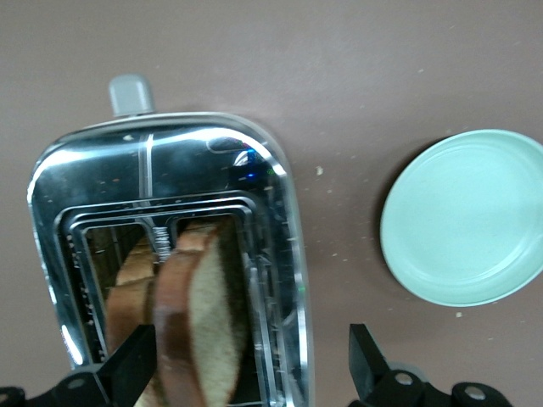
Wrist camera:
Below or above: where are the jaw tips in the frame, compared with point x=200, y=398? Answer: Above.
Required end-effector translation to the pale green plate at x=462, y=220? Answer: 222 mm right, 30 mm up, 207 mm forward.
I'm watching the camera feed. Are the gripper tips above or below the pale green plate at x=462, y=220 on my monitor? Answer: Below.
